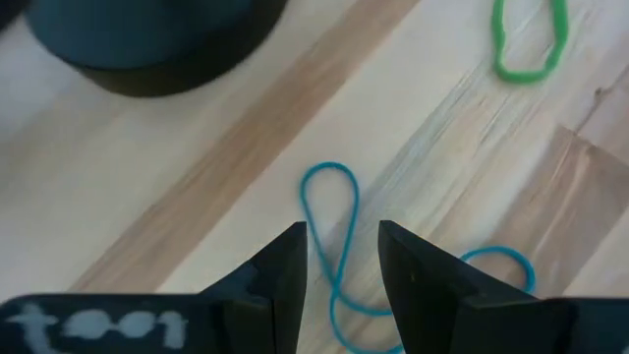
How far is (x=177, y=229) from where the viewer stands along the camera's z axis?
15.5cm

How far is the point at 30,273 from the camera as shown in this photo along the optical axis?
0.523ft

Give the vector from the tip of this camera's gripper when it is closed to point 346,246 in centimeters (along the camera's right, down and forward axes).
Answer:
(0.3, 1.0, 3.2)

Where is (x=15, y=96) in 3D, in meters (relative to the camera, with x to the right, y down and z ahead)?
(-0.179, -0.050, 0.187)

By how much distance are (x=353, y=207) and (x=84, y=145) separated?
0.494 feet

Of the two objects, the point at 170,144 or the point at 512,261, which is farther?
the point at 170,144

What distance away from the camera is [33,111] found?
0.18 m

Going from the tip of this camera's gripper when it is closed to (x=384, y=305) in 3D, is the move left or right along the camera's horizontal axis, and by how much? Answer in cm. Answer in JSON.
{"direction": "right", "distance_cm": 1.9}

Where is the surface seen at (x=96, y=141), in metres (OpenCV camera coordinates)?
(-0.120, -0.022, 0.173)

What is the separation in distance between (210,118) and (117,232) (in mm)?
74

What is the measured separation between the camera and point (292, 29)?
0.568 feet

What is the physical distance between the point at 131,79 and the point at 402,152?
0.449 ft

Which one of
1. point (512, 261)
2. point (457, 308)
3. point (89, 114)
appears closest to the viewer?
point (457, 308)

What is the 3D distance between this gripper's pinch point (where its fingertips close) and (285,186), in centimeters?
5.3

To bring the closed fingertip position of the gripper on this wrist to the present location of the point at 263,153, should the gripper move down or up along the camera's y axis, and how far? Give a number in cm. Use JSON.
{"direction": "up", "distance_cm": 3.2}

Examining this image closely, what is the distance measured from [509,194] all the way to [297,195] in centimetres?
9.5

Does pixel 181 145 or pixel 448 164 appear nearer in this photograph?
pixel 448 164

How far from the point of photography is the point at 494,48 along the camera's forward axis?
0.510ft

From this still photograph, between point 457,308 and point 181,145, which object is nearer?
point 457,308

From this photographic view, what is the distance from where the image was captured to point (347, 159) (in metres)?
0.15

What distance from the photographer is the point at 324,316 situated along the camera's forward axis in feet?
0.45

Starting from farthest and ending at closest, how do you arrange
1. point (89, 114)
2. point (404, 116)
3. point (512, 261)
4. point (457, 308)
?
point (89, 114), point (404, 116), point (512, 261), point (457, 308)

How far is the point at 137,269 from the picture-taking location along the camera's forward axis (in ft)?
0.50

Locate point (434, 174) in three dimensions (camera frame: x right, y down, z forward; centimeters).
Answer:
(5.4, -0.3, 14.5)

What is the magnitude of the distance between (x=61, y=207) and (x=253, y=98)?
0.381ft

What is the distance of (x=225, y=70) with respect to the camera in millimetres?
171

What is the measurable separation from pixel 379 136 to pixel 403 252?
0.08 meters
